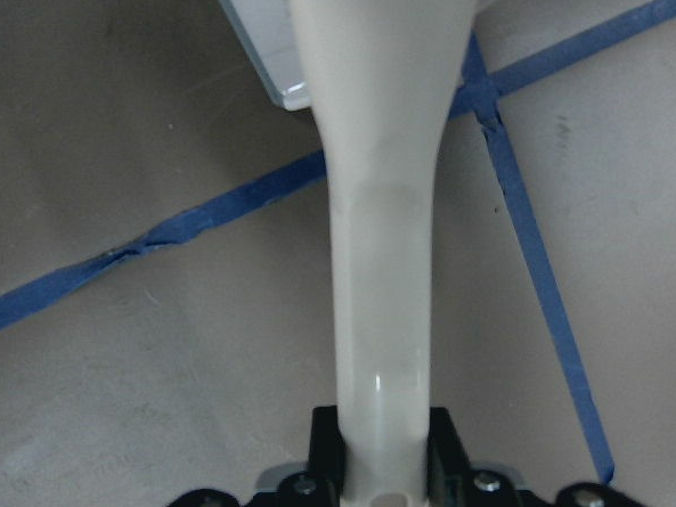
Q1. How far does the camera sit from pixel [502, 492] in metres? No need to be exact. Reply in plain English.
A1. 0.11 m or so.

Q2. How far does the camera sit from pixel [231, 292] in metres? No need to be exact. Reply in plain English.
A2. 0.19 m or so.

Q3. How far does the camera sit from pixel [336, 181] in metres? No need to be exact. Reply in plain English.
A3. 0.12 m or so.

